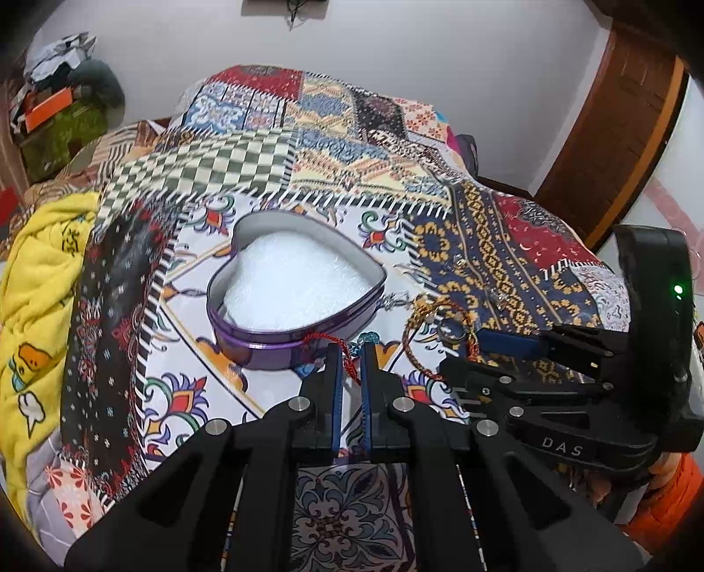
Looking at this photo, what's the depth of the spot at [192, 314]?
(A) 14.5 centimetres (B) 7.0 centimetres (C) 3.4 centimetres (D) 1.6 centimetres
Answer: (A)
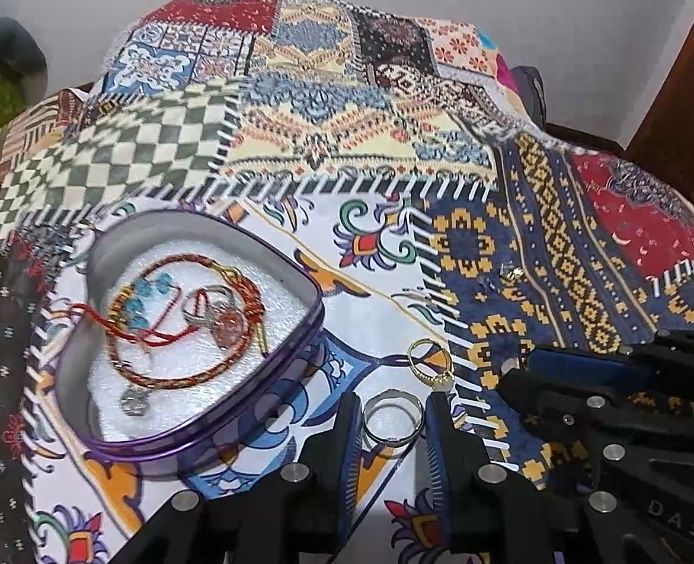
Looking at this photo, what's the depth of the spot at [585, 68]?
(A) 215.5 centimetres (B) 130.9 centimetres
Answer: (B)
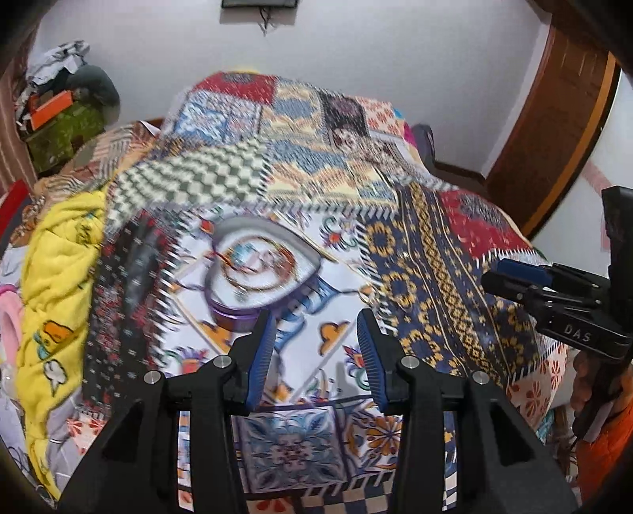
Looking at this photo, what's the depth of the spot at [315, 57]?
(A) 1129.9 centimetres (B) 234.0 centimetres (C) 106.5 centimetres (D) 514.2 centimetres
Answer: (C)
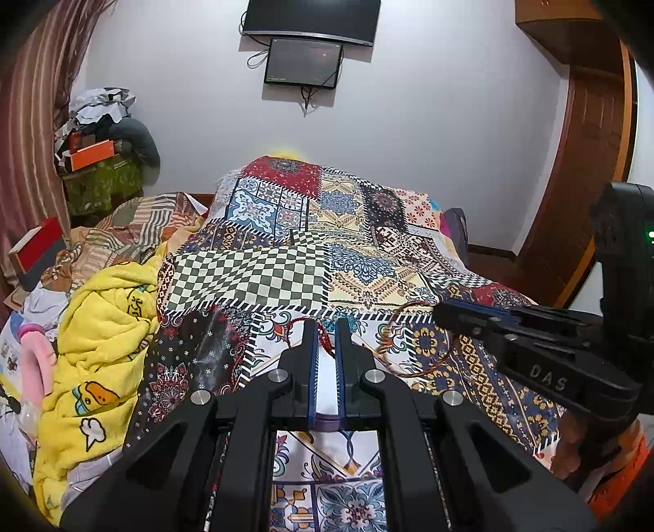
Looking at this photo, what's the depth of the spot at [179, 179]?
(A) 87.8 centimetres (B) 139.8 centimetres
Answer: (B)
